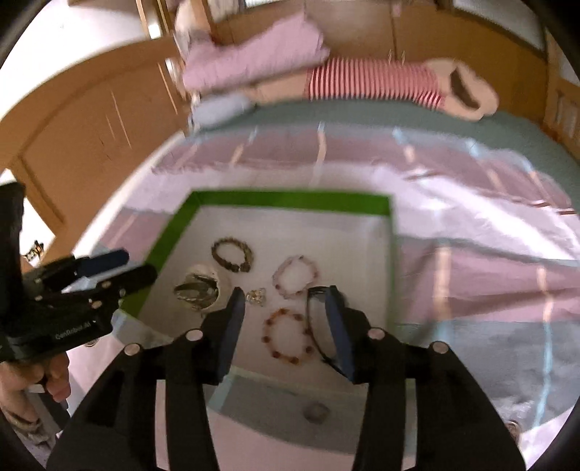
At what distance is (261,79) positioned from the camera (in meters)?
0.676

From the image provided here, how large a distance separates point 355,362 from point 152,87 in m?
0.886

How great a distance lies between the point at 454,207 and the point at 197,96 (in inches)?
37.25

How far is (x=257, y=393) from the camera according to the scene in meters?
0.184

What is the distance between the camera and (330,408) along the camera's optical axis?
16.1 centimetres

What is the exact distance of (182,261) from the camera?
11.75 inches

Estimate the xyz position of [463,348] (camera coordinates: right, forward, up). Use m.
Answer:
(0.188, 0.159, -0.119)

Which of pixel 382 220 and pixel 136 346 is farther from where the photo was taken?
pixel 382 220

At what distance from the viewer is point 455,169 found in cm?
34.0

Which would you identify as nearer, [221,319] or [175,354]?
[175,354]

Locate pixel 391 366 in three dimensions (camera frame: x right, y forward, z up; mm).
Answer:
(35, 59, -43)

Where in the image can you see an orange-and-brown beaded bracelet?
(288, 336)

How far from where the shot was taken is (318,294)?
232 millimetres

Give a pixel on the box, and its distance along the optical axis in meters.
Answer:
(290, 200), 0.275 meters

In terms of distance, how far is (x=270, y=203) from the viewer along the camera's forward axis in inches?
11.31

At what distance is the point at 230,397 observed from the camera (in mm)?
184

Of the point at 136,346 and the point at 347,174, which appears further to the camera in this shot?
the point at 347,174

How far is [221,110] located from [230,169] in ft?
1.292

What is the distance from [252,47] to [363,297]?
870mm
